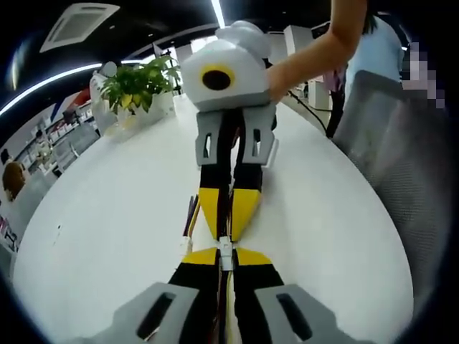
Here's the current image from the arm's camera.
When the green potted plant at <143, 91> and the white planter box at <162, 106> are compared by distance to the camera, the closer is the green potted plant.
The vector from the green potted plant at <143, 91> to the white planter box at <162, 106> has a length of 11 cm.
